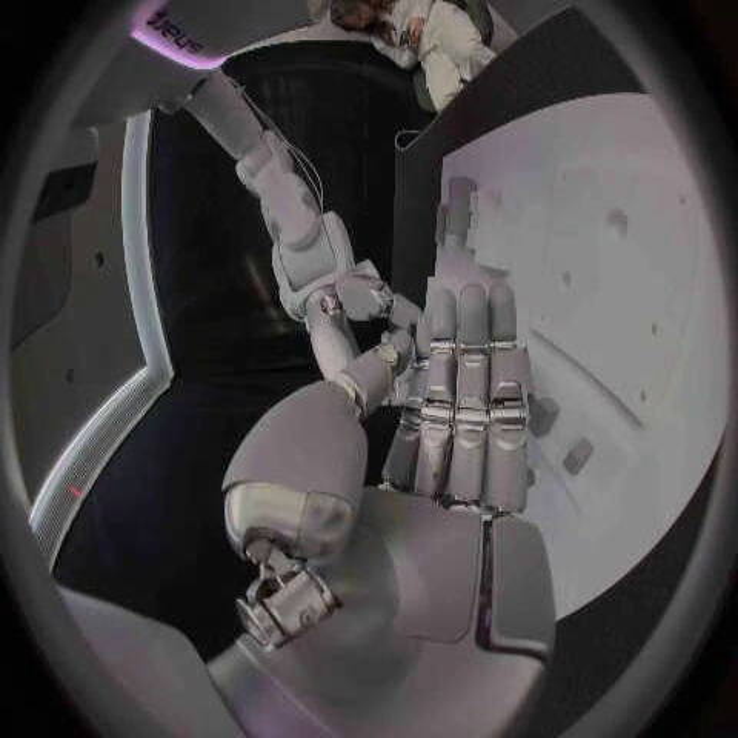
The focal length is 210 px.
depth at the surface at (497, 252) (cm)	16.4
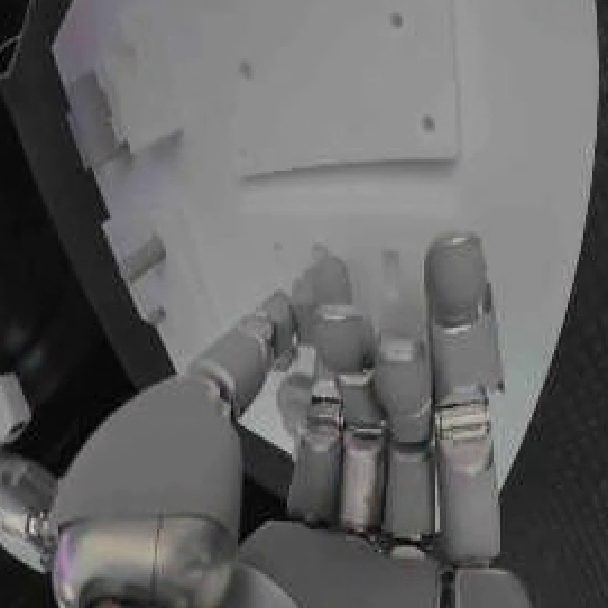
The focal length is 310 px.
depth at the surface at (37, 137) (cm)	33.6
